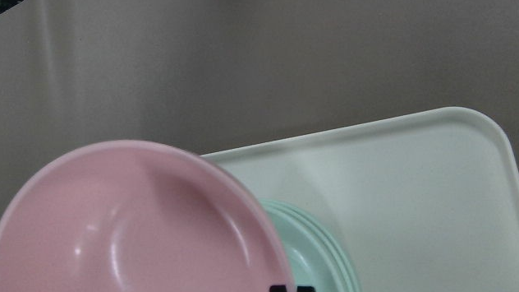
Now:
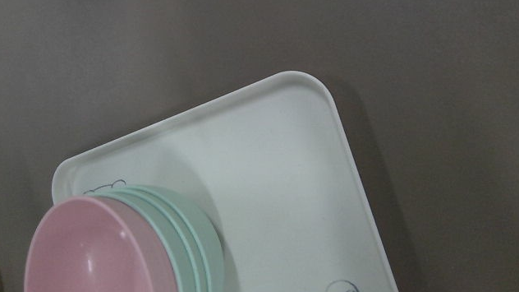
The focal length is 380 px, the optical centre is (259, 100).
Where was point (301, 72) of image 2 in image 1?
[474, 111]
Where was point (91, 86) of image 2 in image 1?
[214, 90]
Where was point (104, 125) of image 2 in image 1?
[223, 131]
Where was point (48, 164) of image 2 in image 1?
hidden
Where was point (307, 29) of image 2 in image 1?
[479, 65]
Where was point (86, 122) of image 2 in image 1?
[202, 126]
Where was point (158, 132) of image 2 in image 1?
[286, 147]
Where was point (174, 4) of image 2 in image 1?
[322, 21]
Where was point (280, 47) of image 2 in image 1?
[443, 80]
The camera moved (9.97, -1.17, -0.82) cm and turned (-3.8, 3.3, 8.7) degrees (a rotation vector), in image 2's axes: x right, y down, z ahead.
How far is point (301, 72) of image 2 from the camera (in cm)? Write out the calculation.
Match in image 1: (474, 111)
Lens distortion: small
Corrected for the turn = (474, 111) rotated by (3.8, -3.3, -8.7) degrees = (444, 56)
Disparity in x = 444 − 301 = 143 px
Pixels from centre = 444 − 259 = 185 px
Depth = (focal length × move right − pixels from centre × move ahead) / disparity = (380 × 9.97 − 185 × (-0.82)) / 143 = (3788.6 − (-151.7)) / 143 = 3940.3 / 143 = 27.6 cm
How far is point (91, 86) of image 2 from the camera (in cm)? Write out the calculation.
Match in image 1: (214, 90)
Lens distortion: small
Corrected for the turn = (214, 90) rotated by (3.8, -3.3, -8.7) degrees = (189, 73)
Disparity in x = 189 − 91 = 98 px
Pixels from centre = 189 − 259 = -70 px
Depth = (focal length × move right − pixels from centre × move ahead) / disparity = (380 × 9.97 − (-70) × (-0.82)) / 98 = (3788.6 − 57.4) / 98 = 3731.2 / 98 = 38.1 cm
